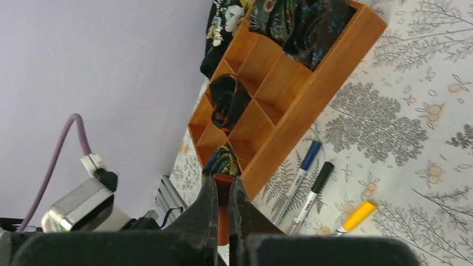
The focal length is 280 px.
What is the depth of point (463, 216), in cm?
22.7
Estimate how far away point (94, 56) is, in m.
0.64
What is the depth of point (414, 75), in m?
0.28
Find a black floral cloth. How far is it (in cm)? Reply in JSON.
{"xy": [304, 21], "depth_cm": 36.8}
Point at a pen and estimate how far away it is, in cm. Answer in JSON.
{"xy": [328, 167], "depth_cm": 33.8}
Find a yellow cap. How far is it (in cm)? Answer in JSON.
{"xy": [367, 207], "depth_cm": 28.5}
